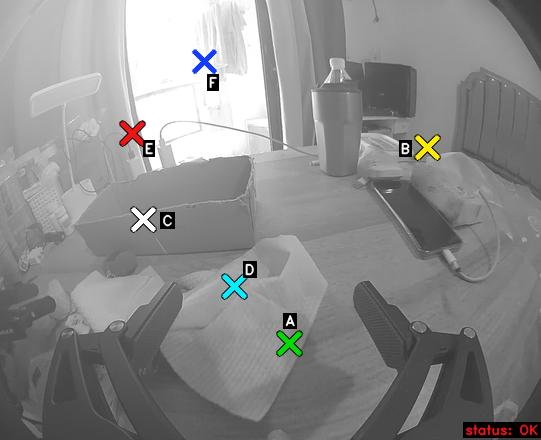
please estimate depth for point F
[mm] 1264 mm
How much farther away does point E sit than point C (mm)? 310 mm
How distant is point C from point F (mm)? 1719 mm
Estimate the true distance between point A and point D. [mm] 63 mm
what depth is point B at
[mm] 1408 mm
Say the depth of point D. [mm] 159 mm
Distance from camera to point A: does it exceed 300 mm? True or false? false
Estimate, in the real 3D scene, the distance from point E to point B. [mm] 2139 mm
